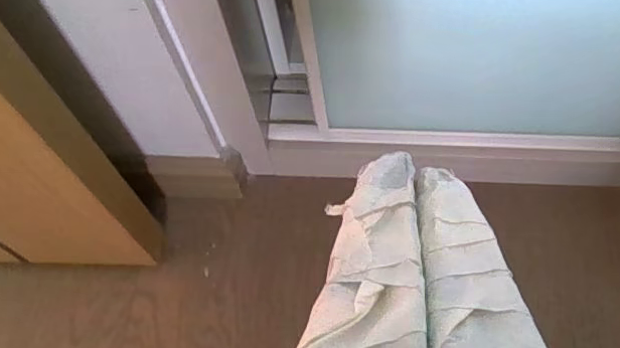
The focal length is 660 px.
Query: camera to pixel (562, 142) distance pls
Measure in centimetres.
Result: ~72.3 centimetres
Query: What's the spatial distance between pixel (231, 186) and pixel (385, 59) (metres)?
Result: ~0.252 metres
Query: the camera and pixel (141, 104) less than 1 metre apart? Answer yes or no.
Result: Yes
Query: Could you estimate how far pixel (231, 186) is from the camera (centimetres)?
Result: ~77.9 centimetres
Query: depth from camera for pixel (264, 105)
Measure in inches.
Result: ~28.7 inches
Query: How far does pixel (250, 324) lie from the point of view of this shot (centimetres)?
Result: ~71.8 centimetres
